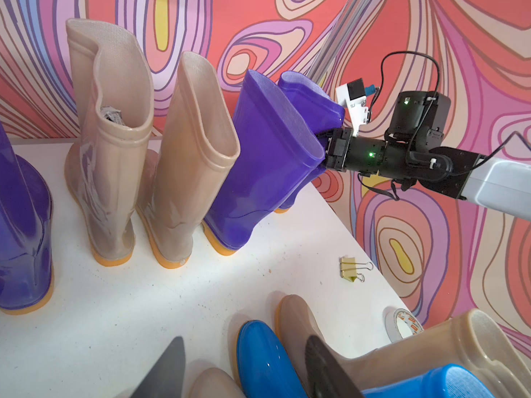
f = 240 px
Distance from the fingertips to the glossy beige rubber boot at pixel <107, 146>: 17.8 centimetres.
